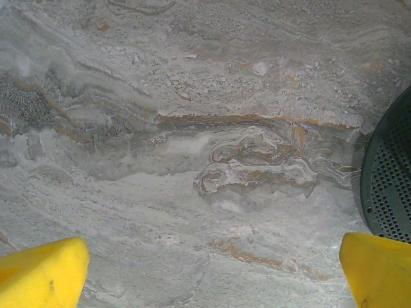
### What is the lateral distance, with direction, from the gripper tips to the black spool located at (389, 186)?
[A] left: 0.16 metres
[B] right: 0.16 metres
B

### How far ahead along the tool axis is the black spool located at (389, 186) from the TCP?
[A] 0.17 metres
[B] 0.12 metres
B

